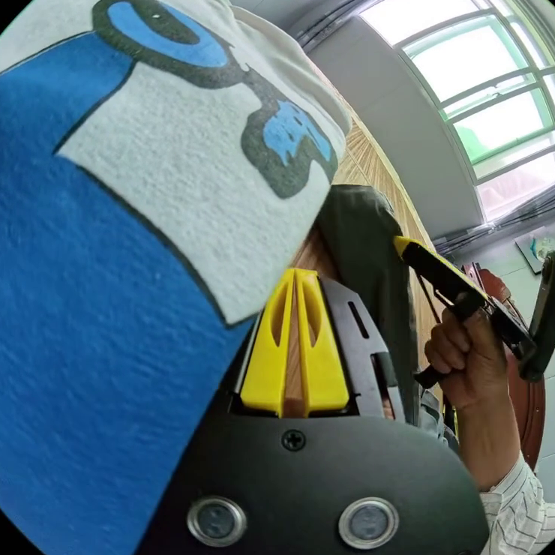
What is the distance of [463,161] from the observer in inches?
57.58

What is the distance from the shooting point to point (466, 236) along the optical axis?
1.82 m

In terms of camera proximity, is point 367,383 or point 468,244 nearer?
point 367,383

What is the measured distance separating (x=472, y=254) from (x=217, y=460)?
2.98 metres

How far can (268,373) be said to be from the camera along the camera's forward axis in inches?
2.74

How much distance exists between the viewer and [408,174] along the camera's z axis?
1.83 meters

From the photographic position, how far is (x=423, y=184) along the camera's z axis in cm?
182.3

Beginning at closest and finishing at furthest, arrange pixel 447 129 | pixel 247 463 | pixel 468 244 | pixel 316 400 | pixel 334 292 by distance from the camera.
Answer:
pixel 247 463, pixel 316 400, pixel 334 292, pixel 447 129, pixel 468 244

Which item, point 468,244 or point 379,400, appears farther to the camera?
point 468,244

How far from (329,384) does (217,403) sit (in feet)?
0.12

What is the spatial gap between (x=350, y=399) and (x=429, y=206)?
8.649 ft

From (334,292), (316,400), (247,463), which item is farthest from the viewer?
(334,292)

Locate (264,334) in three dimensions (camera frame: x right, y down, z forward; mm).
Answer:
(-5, 23, 83)

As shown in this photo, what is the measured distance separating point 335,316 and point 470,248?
9.517 ft

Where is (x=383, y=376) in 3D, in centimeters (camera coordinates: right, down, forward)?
(3.8, 3.6, 6.6)

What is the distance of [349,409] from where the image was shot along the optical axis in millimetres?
60

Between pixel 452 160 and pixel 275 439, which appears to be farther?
pixel 452 160

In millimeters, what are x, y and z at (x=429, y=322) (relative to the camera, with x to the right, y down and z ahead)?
(557, 169, 649)

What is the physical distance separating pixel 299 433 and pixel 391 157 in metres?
2.48

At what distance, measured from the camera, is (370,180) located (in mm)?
617

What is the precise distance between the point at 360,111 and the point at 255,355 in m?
2.46

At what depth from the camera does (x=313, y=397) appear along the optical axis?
0.204 ft

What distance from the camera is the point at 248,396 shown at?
0.206 ft
